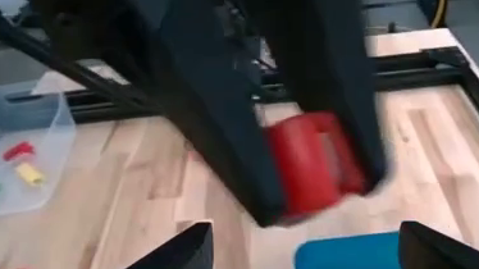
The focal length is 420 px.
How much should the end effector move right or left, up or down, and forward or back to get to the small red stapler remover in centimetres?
left 0.5; up 3.1; back 2.7

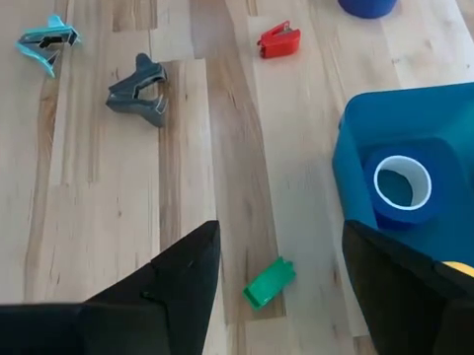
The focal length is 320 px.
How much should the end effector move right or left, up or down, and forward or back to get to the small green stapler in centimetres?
left 0.1; down 8.9; forward 8.6

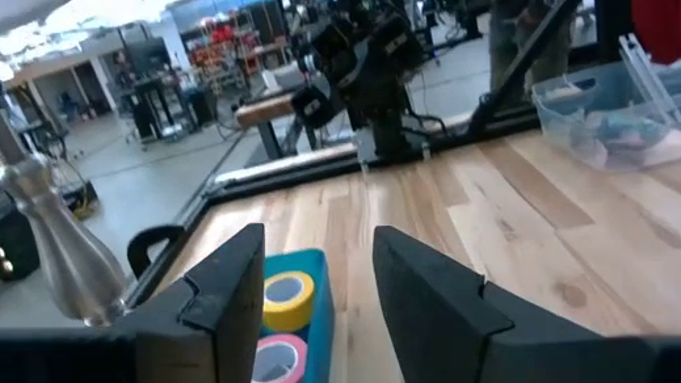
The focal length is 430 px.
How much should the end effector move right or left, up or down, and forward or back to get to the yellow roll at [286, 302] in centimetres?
left 1.1; down 18.7; forward 23.4

